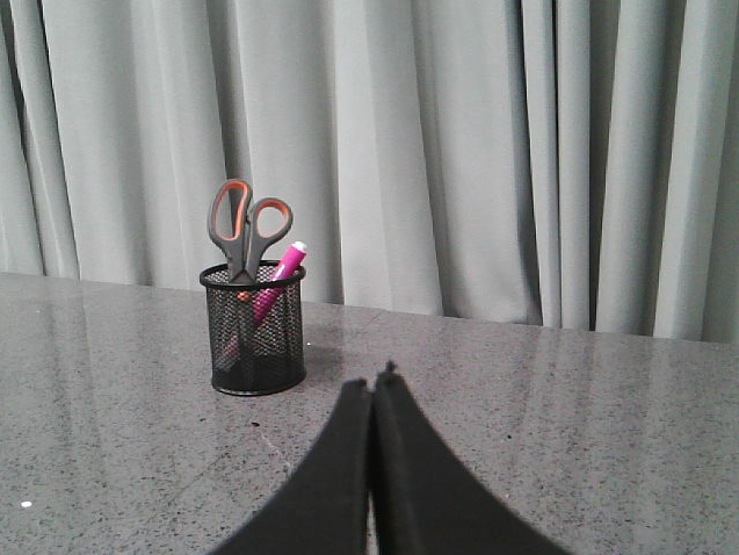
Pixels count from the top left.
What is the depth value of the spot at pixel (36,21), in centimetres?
77.5 cm or so.
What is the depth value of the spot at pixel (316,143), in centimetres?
71.5 cm or so.
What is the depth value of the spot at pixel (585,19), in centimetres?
58.2 cm or so.
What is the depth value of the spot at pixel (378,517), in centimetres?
9.1 cm or so.
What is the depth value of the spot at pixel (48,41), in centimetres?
77.3 cm or so.
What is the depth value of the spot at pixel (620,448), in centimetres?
39.0 cm or so.
